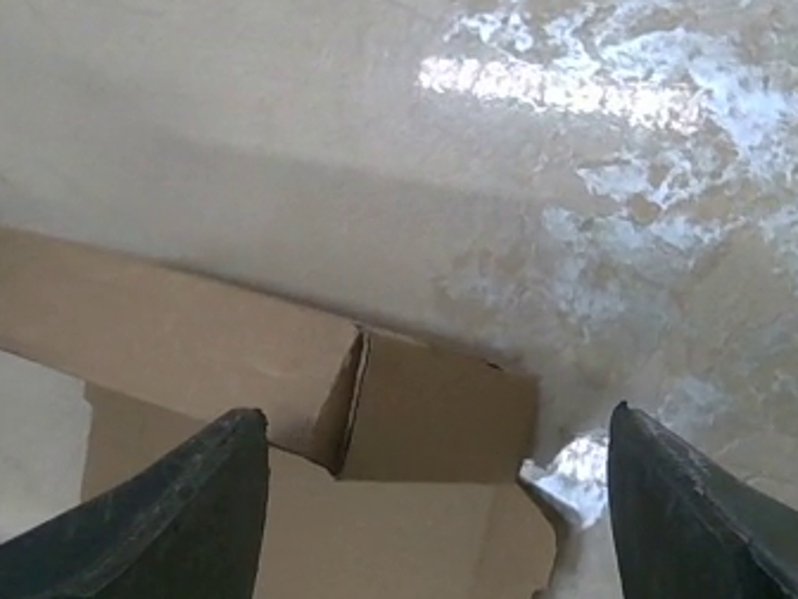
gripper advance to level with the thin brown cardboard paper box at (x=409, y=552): 3 centimeters
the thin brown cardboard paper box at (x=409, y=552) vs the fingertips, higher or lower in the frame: lower
